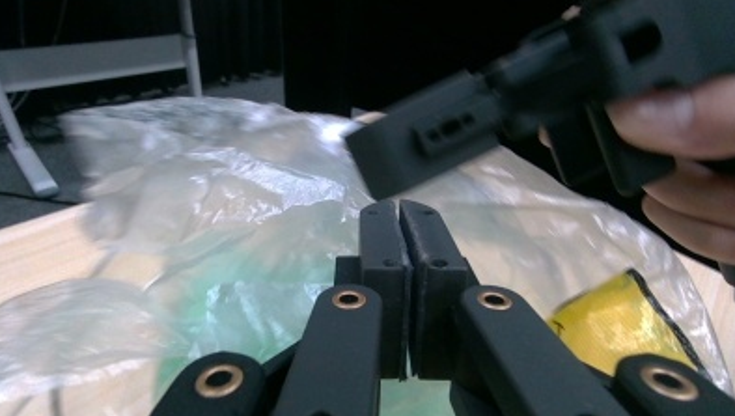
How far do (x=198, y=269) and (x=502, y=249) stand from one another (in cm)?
29.3

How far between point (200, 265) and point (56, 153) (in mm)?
1788

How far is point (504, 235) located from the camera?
1.425ft

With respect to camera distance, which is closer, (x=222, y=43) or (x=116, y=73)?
(x=116, y=73)

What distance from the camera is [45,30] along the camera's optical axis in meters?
1.75

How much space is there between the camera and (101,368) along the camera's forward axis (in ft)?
0.88

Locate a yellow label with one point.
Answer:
(607, 323)

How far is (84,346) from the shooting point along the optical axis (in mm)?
277

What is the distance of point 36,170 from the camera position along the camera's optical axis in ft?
4.93

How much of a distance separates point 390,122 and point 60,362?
290 mm

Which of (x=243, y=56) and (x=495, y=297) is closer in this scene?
(x=495, y=297)

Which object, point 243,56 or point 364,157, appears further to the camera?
point 243,56

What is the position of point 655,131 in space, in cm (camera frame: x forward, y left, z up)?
(12.2, -8.6, 2.3)

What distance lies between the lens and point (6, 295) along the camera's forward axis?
303 millimetres

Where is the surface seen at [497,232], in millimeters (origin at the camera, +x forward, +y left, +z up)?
(438, -139, -26)

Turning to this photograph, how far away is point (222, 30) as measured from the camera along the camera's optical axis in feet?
7.73

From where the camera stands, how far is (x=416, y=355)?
0.08m
